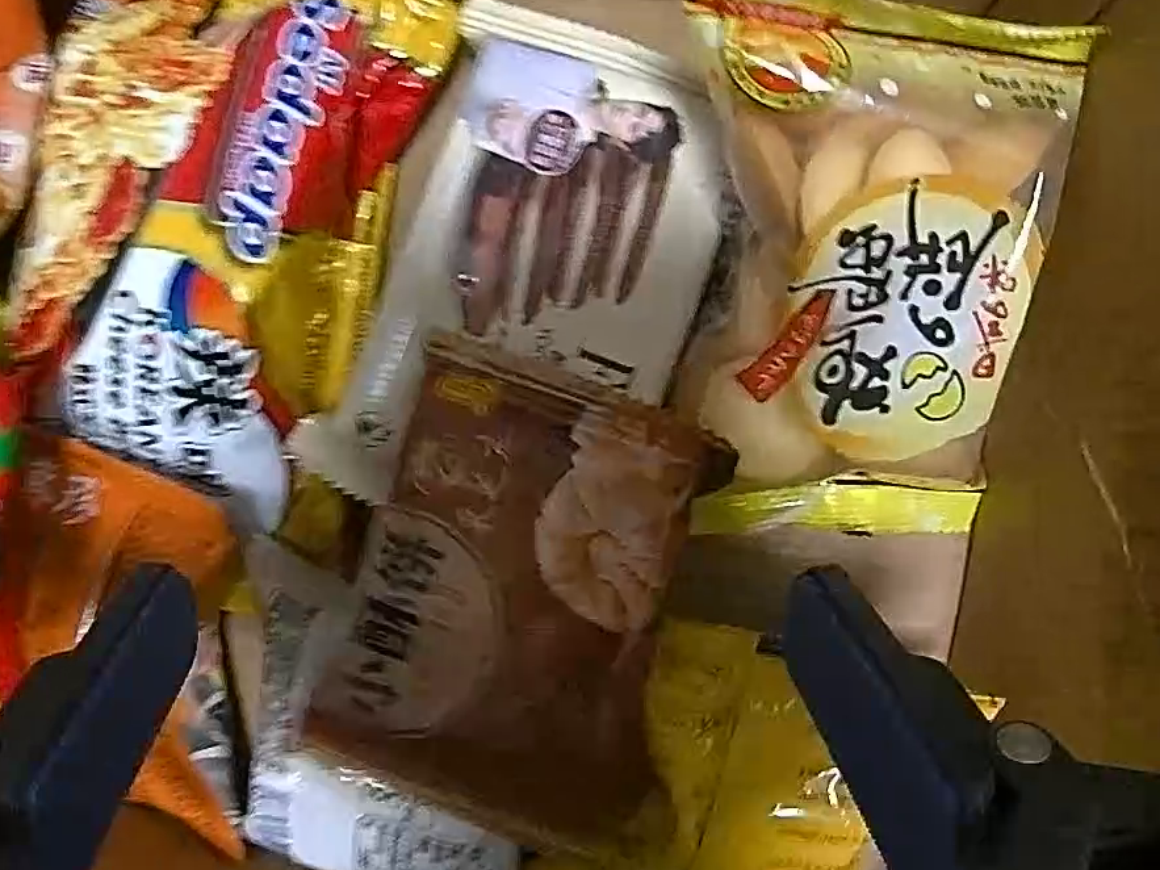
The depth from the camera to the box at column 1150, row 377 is 4.2 in.
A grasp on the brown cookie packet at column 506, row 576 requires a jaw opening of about 2.3 in.
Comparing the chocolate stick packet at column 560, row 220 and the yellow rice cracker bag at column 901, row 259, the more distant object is the chocolate stick packet.
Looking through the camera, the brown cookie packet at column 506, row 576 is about 5.7 in away.
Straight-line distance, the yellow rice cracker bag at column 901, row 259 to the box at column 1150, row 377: 2.1 in.
